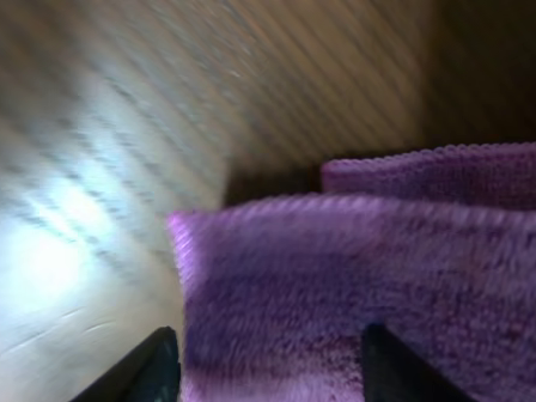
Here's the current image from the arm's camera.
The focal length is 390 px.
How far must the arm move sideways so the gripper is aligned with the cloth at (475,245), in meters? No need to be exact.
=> Right: 0.05 meters.
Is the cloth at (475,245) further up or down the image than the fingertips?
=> Up.
